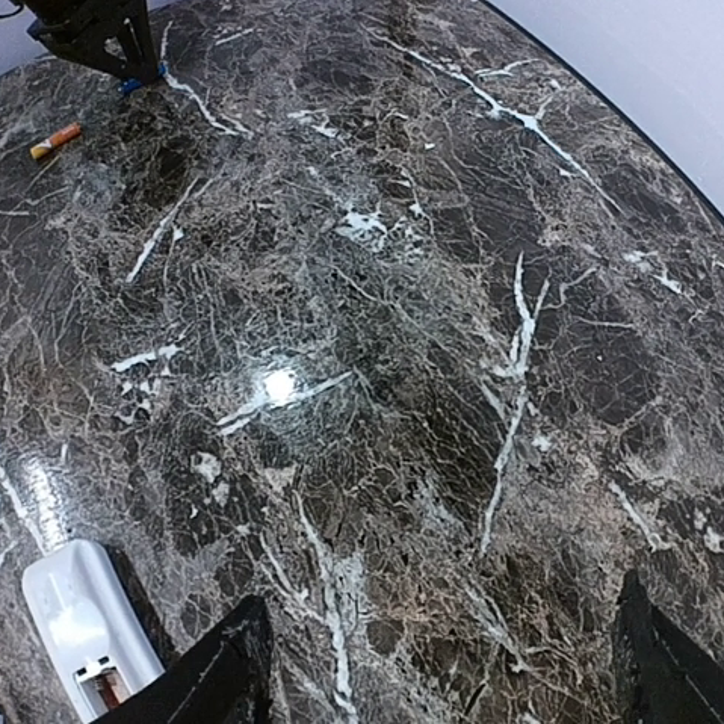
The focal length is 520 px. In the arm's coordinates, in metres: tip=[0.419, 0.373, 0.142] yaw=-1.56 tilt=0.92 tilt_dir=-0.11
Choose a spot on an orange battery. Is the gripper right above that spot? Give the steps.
Orange battery: at (73, 130)
Spot straight below the gripper: (398, 614)
Offset right in the picture ≈ -0.266 m
Offset up in the picture ≈ 0.298 m
Picture right, in the arm's axes = (cos(yaw), sin(yaw)) = (cos(-1.56), sin(-1.56)) = (0.011, -1.000)
Picture up, in the arm's axes = (-sin(yaw), cos(yaw)) = (1.000, 0.011)
Move = offset right × picture right + offset up × picture up = -0.266 × (0.011, -1.000) + 0.298 × (1.000, 0.011) = (0.295, 0.269) m
Target = tip + move = (0.419, 0.373) + (0.295, 0.269) = (0.714, 0.642) m
Length of the move = √(0.295² + 0.269²) = 0.399 m
Lined up (within 0.02 m)? 0.399 ≥ 0.02, so no
